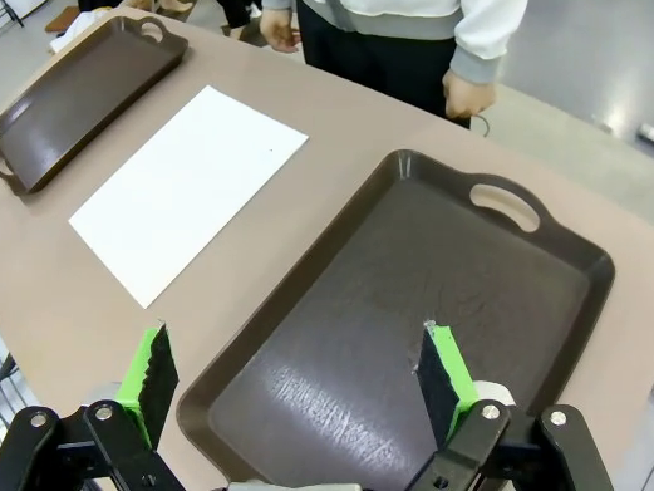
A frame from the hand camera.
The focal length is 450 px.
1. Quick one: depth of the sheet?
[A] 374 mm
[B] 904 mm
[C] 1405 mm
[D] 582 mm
D
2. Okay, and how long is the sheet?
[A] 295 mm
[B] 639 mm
A
